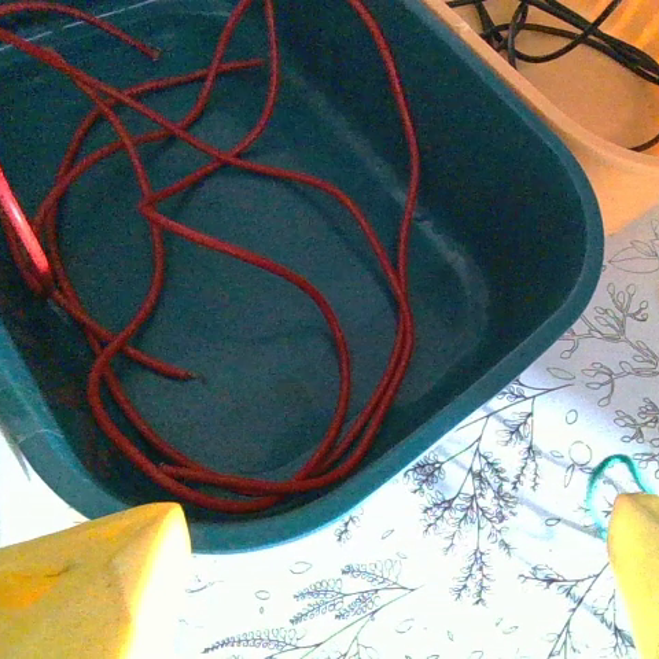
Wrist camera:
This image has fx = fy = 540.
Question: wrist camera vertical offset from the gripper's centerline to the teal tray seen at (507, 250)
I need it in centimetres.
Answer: up 1.3

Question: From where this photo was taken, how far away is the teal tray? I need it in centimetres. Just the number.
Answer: 19.3

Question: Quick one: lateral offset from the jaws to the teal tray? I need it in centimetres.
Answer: right 4.1

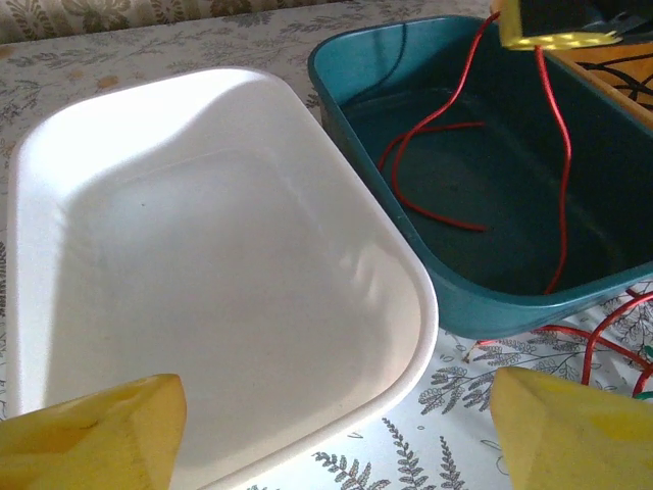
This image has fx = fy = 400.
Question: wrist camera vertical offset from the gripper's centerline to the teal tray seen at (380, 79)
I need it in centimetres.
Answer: up 5.3

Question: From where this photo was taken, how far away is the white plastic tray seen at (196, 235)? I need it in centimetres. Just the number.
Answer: 26.1

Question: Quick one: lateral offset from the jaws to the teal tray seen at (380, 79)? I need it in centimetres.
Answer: right 3.8

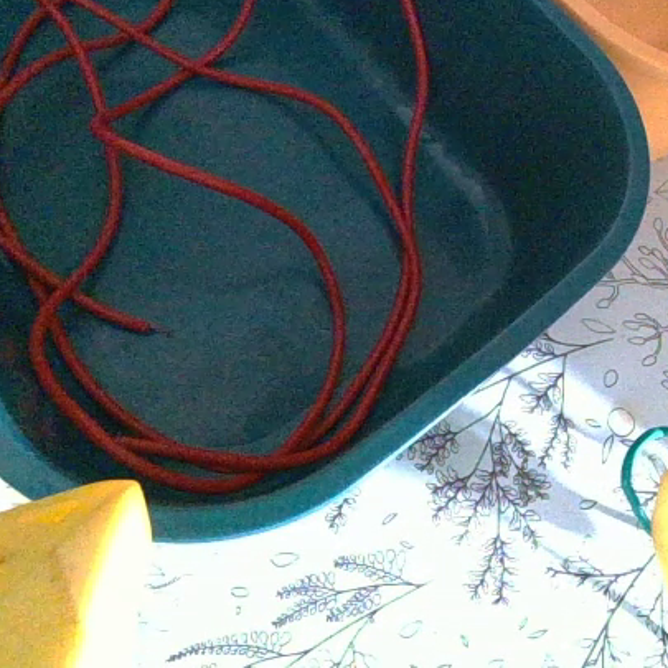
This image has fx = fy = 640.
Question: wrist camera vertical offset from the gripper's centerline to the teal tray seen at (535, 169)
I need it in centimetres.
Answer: up 1.6

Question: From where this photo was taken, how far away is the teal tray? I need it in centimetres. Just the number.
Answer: 19.1

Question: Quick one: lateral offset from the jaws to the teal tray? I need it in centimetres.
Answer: right 4.1

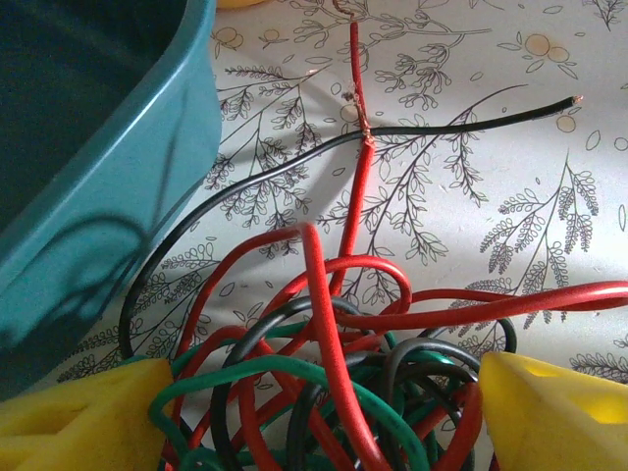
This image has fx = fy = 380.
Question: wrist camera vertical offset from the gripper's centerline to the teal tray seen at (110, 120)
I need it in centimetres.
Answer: up 5.9

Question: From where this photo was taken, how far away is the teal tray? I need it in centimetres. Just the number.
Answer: 7.8

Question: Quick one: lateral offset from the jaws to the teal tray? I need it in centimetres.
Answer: left 4.4

